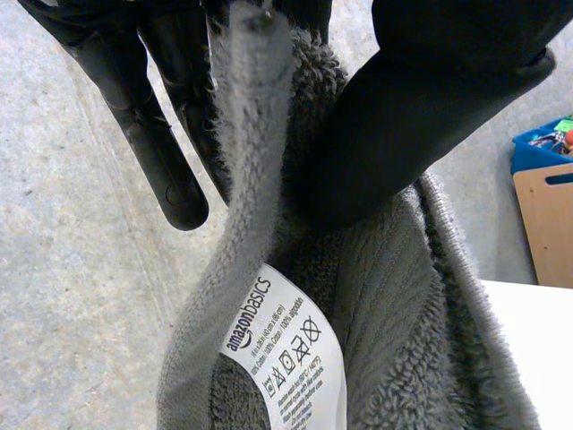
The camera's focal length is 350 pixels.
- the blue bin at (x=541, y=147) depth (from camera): 125.4 centimeters.
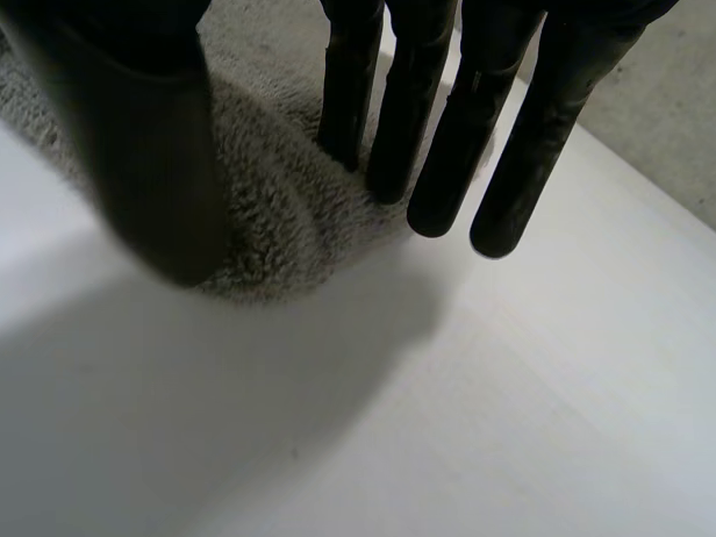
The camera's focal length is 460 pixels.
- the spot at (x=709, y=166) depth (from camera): 56.5 centimeters.
